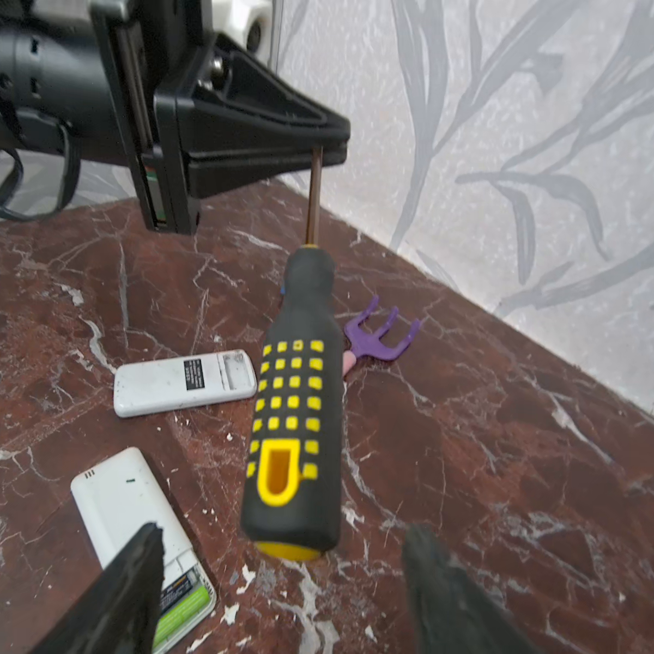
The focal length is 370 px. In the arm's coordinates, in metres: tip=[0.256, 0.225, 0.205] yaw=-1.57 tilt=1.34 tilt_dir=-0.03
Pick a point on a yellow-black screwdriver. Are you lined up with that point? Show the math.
Yellow-black screwdriver: at (292, 430)
Where the gripper would land, going straight down: (274, 540)
Error right in the image ≈ 0.001 m
Error up in the image ≈ 0.012 m
Image right, in the arm's axes = (cos(yaw), sin(yaw)) = (cos(-1.57), sin(-1.57)) = (0.001, -1.000)
Image up, in the arm's axes = (-sin(yaw), cos(yaw)) = (1.000, 0.001)
Move = error right · image right + error up · image up = 0.001 · (0.001, -1.000) + 0.012 · (1.000, 0.001) = (0.012, -0.001) m
Goal = tip + move = (0.256, 0.225) + (0.012, -0.001) = (0.268, 0.224) m
Distance to move = √(0.012² + (-0.001)²) = 0.012 m
Lined up (within 0.02 m)? 0.012 < 0.02, so yes
